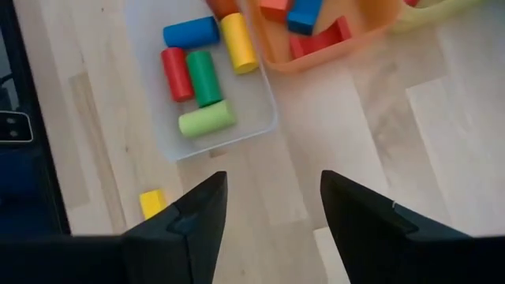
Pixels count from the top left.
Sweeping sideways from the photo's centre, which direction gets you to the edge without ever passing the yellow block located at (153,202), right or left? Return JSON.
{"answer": "right"}
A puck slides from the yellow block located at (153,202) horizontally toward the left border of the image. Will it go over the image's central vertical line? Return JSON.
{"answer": "no"}
